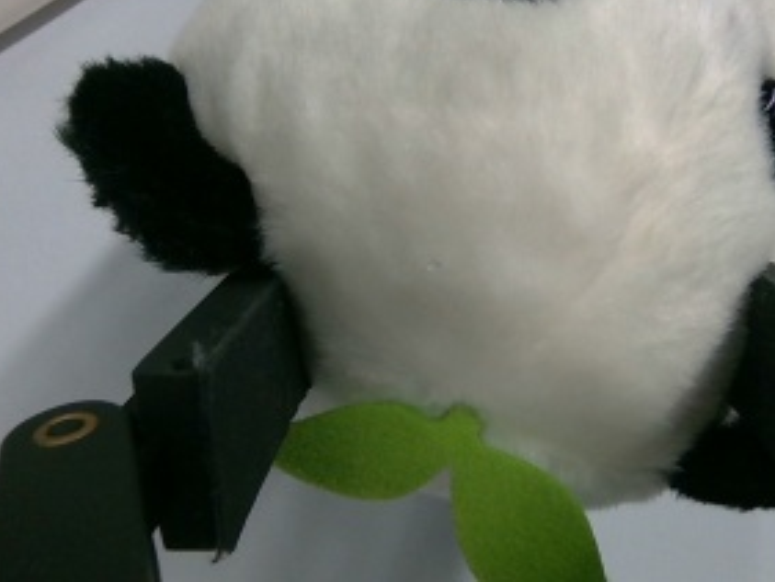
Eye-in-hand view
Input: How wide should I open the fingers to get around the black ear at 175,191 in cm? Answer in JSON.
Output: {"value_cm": 1.5}
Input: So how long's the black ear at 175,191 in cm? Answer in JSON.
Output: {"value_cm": 3.1}
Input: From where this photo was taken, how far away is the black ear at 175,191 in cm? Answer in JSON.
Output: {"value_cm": 7.6}
